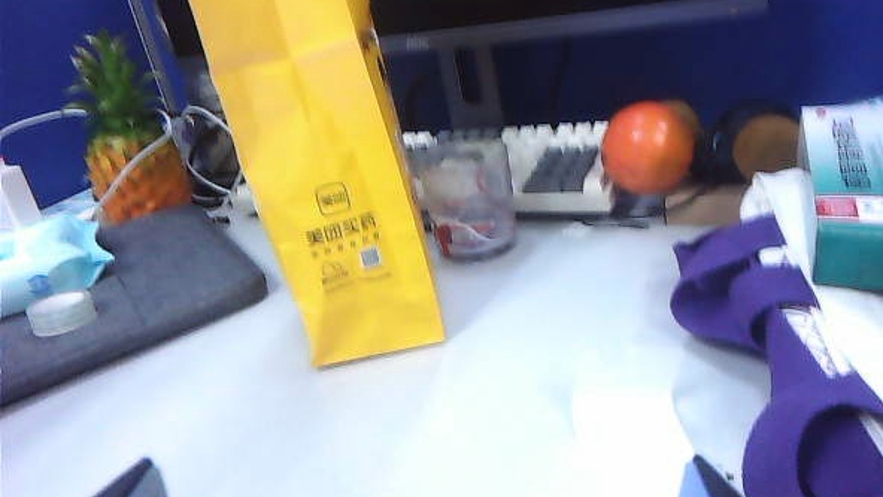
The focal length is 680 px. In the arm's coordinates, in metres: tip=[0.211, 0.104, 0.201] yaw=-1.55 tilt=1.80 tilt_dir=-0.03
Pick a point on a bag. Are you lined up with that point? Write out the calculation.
Bag: at (279, 3)
Where the gripper would land if lowered straight down: below the image
Offset right in the image: about -0.103 m
Offset up in the image: about 0.324 m
Image right, in the arm's axes = (cos(yaw), sin(yaw)) = (cos(-1.55), sin(-1.55)) = (0.021, -1.000)
Image up, in the arm's axes = (-sin(yaw), cos(yaw)) = (1.000, 0.021)
Move = offset right * image right + offset up * image up = -0.103 * (0.021, -1.000) + 0.324 * (1.000, 0.021) = (0.322, 0.110) m
Target = tip + move = (0.211, 0.104) + (0.322, 0.110) = (0.533, 0.214) m
Distance to move = sqrt(0.322^2 + 0.110^2) = 0.340 m
Lined up (within 0.02 m)? 0.340 >= 0.02, so no
